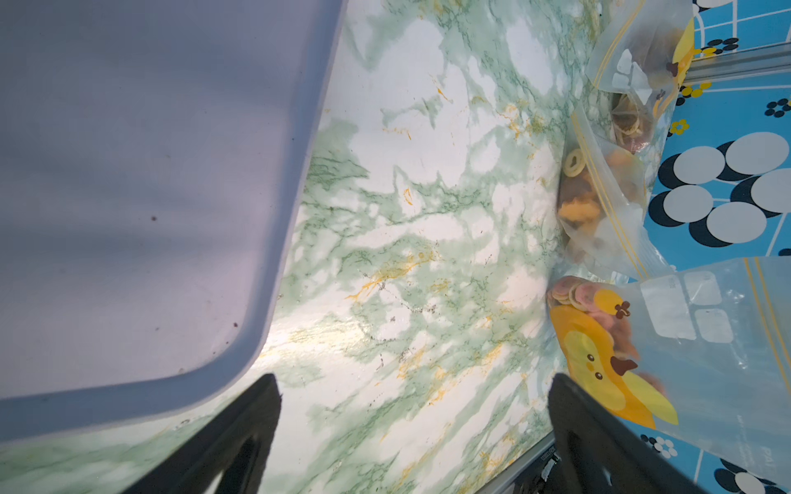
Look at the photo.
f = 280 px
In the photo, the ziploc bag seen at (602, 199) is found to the right of the gripper.
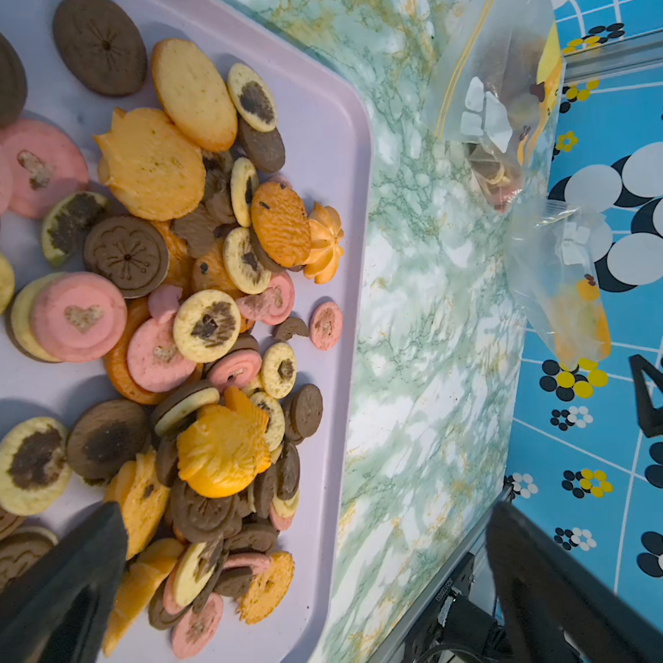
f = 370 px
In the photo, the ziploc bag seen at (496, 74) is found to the right of the gripper.
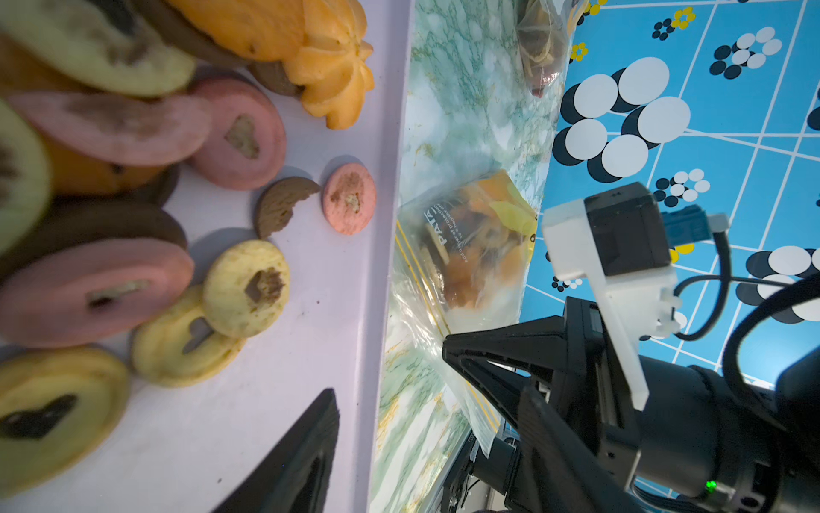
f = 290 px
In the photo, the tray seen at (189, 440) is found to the left of the gripper.
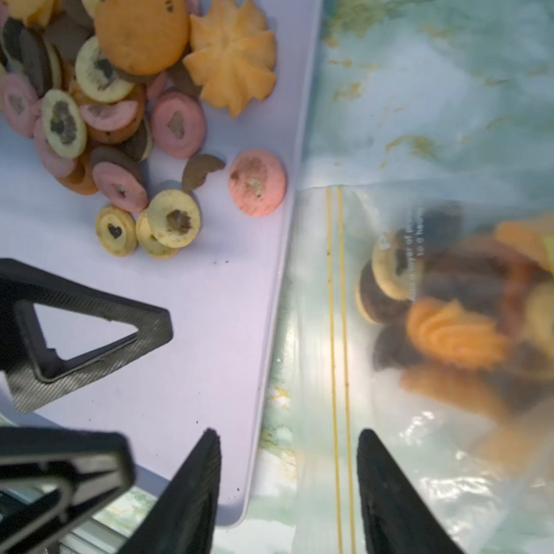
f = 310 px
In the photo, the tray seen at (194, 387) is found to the left of the gripper.
